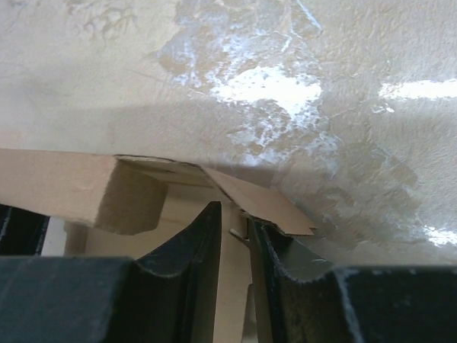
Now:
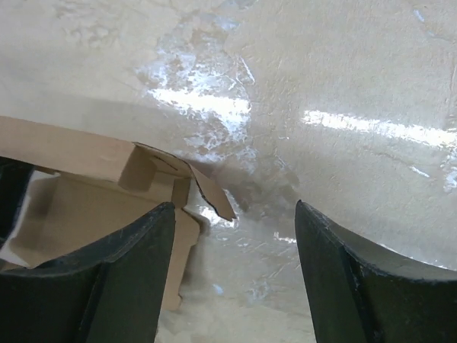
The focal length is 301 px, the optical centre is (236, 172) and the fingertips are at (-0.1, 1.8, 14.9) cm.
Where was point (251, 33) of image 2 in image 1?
out of view
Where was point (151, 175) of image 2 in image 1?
[159, 200]
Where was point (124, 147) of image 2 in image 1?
[103, 166]
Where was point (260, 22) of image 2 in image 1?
out of view
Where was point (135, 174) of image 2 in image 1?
[126, 204]
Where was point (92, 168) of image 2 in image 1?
[65, 205]
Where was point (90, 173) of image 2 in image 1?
[62, 213]
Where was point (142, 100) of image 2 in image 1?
[169, 92]
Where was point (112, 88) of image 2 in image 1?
[133, 85]
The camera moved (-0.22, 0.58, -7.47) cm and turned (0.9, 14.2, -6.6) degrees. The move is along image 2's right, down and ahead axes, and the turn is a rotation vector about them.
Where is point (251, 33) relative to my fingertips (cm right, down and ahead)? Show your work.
Match in image 1: out of view, so can't triangulate
Depth ≈ 21.5 cm
Right of the camera = (x - centre x) * depth / focal length = (251 - 236) * 21.5 / 301 = 1.1 cm
Down from the camera = (y - centre y) * depth / focal length = (33 - 172) * 21.5 / 301 = -9.9 cm
Offset = (right, down, depth) - fingertips = (1.1, -9.9, 21.5) - (-0.1, 1.8, 14.9) = (1.2, -11.7, 6.6) cm
Would closing now pinch that exact spot? no
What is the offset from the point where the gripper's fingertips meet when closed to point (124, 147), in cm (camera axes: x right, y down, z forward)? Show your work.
Match in image 1: (103, 166)
Lens distortion: small
Corrected for the turn = (103, 166) rotated by (-0.9, -14.2, 6.6) degrees = (2, 148)
Disparity in x = 2 - 124 = -122 px
Pixels from centre = 2 - 236 = -234 px
Depth = (focal length * move right - pixels from centre * move ahead) / disparity = (301 * (-0.22) - (-234) * (-7.47)) / (-122) = (-66.22 - 1747.98) / (-122) = -1814.2 / (-122) = 14.9 cm
Right of the camera = (x - centre x) * depth / focal length = (124 - 236) * 14.9 / 301 = -5.5 cm
Down from the camera = (y - centre y) * depth / focal length = (147 - 172) * 14.9 / 301 = -1.2 cm
Offset = (right, down, depth) - fingertips = (-5.5, -1.2, 14.9) - (-0.1, 1.8, 14.9) = (-5.4, -3.0, 0.0) cm
Would closing now pinch that exact spot? no
